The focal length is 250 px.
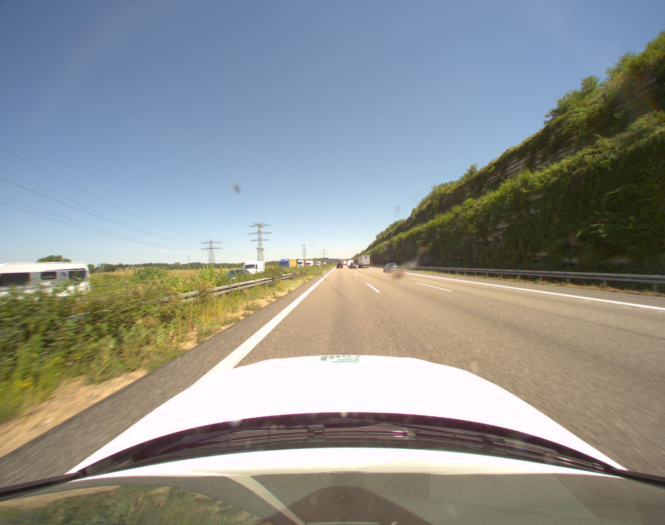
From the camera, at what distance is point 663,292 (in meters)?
11.3

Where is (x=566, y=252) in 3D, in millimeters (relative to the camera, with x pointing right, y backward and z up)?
(16756, -18176, 608)

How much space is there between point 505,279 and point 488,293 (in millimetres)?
10308

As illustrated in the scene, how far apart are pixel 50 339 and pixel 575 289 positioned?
1839 cm

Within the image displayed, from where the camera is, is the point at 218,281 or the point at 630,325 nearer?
the point at 630,325

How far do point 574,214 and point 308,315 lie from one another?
68.6ft

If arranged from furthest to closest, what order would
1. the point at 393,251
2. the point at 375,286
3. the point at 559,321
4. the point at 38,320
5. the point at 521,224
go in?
the point at 393,251
the point at 521,224
the point at 375,286
the point at 559,321
the point at 38,320

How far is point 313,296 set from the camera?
37.9 ft

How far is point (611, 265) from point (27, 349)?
24.5 metres

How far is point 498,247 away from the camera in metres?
25.6

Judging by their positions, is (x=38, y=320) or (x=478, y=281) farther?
(x=478, y=281)

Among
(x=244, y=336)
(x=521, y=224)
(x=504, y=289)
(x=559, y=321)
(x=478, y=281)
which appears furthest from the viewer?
(x=521, y=224)

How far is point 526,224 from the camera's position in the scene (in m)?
22.1

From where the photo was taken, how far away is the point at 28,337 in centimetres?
348

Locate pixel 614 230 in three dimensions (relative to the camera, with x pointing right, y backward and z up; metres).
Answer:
(15.67, -14.04, 1.68)

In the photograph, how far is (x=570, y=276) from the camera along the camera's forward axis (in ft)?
46.6

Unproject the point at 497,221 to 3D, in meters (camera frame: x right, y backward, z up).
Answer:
(17.10, -26.51, 4.18)

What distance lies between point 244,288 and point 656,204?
21538 millimetres

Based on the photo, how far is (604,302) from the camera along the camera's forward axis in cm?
868

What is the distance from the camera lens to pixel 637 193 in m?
14.0

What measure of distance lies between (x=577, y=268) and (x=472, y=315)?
16.0 meters

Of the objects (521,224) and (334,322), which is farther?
(521,224)

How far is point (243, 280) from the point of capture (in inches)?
483
